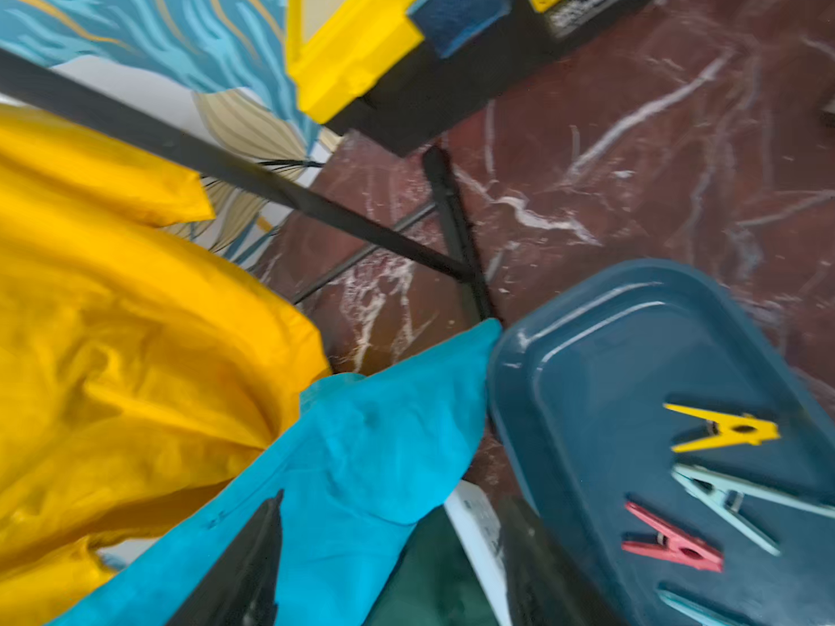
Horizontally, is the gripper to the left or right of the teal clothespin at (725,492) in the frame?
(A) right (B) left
B
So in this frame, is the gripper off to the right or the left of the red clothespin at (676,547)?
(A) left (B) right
A
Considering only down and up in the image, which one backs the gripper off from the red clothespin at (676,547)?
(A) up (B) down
A
